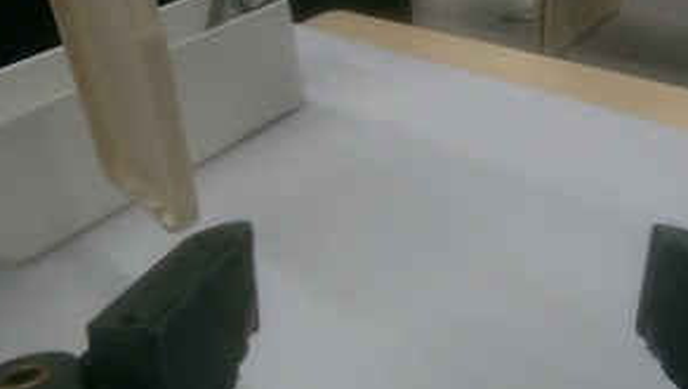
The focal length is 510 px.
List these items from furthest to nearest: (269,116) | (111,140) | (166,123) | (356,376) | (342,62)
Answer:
(342,62), (269,116), (111,140), (356,376), (166,123)

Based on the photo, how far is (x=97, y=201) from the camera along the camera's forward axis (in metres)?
0.380

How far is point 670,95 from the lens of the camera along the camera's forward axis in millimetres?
415

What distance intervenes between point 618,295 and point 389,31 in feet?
1.520

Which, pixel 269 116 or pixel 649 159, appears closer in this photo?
pixel 649 159

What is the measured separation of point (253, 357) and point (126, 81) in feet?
0.480

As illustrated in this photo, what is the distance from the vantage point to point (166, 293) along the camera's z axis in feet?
0.242

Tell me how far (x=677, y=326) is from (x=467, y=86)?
387mm

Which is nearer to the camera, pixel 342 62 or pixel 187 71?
pixel 187 71

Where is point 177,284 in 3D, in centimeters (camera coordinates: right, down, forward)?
(-2.4, 1.3, 7.7)

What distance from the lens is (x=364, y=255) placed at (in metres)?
0.312

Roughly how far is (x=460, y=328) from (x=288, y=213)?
14.9cm

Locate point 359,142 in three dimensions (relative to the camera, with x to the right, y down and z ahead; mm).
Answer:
(13, -41, 409)

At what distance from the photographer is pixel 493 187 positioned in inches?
13.25

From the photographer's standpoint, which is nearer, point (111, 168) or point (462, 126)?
point (111, 168)

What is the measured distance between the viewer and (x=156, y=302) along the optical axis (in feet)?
0.234

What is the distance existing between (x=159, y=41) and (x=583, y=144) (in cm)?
28.6

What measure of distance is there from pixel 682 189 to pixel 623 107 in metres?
0.140

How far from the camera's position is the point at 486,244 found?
0.298 meters

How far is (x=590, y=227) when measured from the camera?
0.290 metres

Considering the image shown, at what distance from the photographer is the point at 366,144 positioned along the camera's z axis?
0.403m

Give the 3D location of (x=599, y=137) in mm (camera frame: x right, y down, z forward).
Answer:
(185, -41, 354)

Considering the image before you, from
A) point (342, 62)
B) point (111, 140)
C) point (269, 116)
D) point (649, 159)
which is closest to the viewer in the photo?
point (111, 140)
